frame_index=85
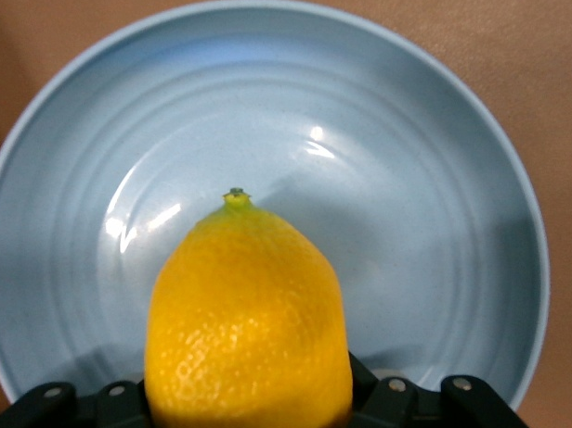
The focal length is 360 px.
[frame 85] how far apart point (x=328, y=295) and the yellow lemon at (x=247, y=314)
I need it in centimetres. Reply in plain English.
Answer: Point (x=328, y=295) and the yellow lemon at (x=247, y=314) sit about 2.4 centimeters from each other.
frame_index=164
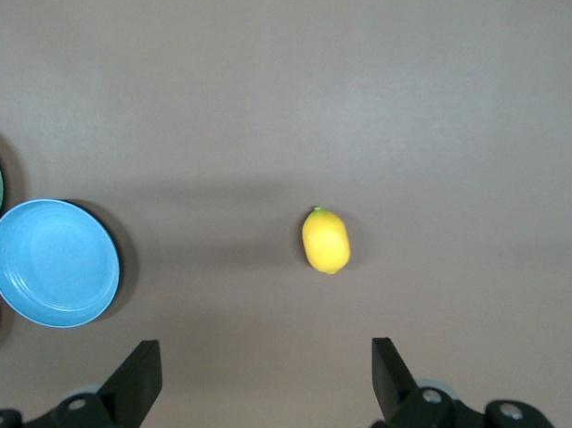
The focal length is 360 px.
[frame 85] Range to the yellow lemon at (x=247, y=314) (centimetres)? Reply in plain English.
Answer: The yellow lemon at (x=247, y=314) is at a depth of 8.5 centimeters.
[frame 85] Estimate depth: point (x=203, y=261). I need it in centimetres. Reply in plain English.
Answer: The image puts point (x=203, y=261) at a depth of 9.3 centimeters.
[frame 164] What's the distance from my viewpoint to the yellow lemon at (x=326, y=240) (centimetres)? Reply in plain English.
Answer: The estimated depth of the yellow lemon at (x=326, y=240) from the camera is 45.6 centimeters.
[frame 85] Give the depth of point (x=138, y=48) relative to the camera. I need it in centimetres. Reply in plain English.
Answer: Seen from the camera, point (x=138, y=48) lies at a depth of 11.5 centimeters.
